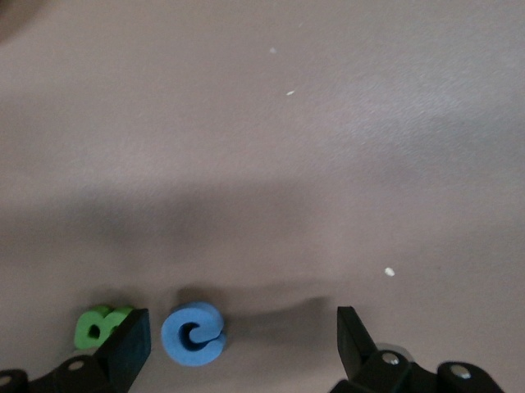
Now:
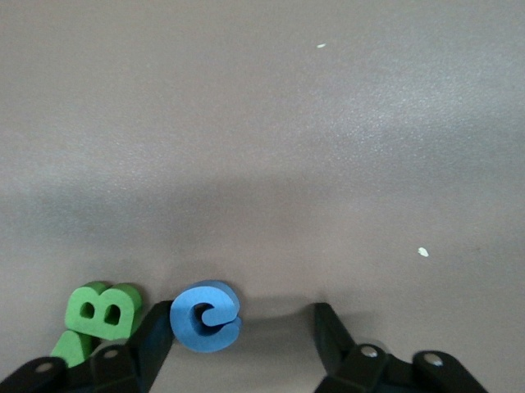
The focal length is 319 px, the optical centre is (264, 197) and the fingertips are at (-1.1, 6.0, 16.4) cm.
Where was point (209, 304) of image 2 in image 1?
[195, 324]
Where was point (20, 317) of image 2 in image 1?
[35, 339]
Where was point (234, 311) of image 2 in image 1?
[218, 330]
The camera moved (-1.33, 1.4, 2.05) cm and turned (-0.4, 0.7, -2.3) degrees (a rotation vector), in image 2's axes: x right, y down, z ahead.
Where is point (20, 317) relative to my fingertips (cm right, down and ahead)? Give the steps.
In image 1: (35, 339)
Lens distortion: small
With the camera's turn undone = (35, 339) rotated by (0.4, -0.7, 2.3) degrees = (24, 328)
Disparity in y = 328 − 317 = 11 px
Pixels from centre = 328 − 197 = 131 px
Depth = (focal length × move down − pixels from centre × move ahead) ÷ disparity = (319 × 1.4 − 131 × 2.05) ÷ 11 = (446.6 − 268.55) ÷ 11 = 178.05 ÷ 11 = 16.2 cm
Right of the camera ≈ -12.5 cm
Down from the camera ≈ 6.2 cm
From the fingertips = (right, down, depth) − fingertips = (-12.5, 6.2, 16.2) − (-1.1, 6.0, 16.4) = (-11.4, 0.2, -0.2) cm
Between the fingers? no
